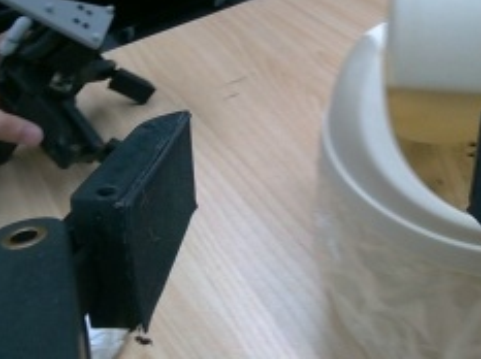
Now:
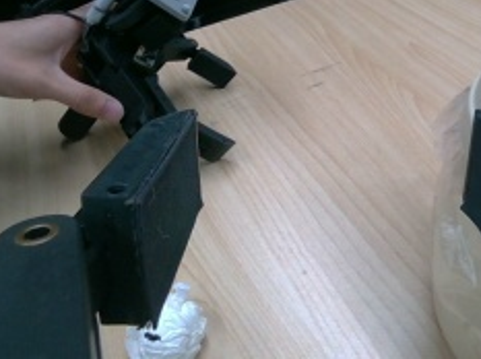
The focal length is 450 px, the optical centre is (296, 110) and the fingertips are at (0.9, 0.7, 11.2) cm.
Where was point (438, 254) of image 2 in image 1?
[317, 240]
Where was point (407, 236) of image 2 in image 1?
[308, 227]
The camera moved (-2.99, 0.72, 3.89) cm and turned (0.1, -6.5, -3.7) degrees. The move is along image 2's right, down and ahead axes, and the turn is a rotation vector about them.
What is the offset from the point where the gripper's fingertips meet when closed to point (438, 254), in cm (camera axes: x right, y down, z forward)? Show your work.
In image 1: (317, 240)
Lens distortion: small
Without the rotation = (317, 240) rotated by (-0.1, 6.5, 3.7) degrees = (360, 245)
Disparity in x = 360 - 438 = -78 px
Pixels from centre = 360 - 296 = 64 px
Depth = (focal length * move right - pixels from centre * move ahead) / disparity = (450 * (-2.99) - 64 * 3.89) / (-78) = (-1345.5 - 248.96) / (-78) = -1594.46 / (-78) = 20.4 cm
Right of the camera = (x - centre x) * depth / focal length = (438 - 296) * 20.4 / 450 = 6.4 cm
Down from the camera = (y - centre y) * depth / focal length = (254 - 110) * 20.4 / 450 = 6.5 cm
Offset = (right, down, depth) - fingertips = (6.4, 6.5, 20.4) - (0.9, 0.7, 11.2) = (5.5, 5.8, 9.2) cm
Between the fingers? no
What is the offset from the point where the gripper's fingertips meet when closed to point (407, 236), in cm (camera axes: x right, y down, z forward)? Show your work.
In image 1: (308, 227)
Lens distortion: small
Without the rotation = (308, 227) rotated by (-0.1, 6.5, 3.7) degrees = (352, 231)
Disparity in x = 352 - 407 = -55 px
Pixels from centre = 352 - 296 = 56 px
Depth = (focal length * move right - pixels from centre * move ahead) / disparity = (450 * (-2.99) - 56 * 3.89) / (-55) = (-1345.5 - 217.84) / (-55) = -1563.34 / (-55) = 28.4 cm
Right of the camera = (x - centre x) * depth / focal length = (407 - 296) * 28.4 / 450 = 7.0 cm
Down from the camera = (y - centre y) * depth / focal length = (236 - 110) * 28.4 / 450 = 8.0 cm
Offset = (right, down, depth) - fingertips = (7.0, 8.0, 28.4) - (0.9, 0.7, 11.2) = (6.1, 7.3, 17.2) cm
Between the fingers? no
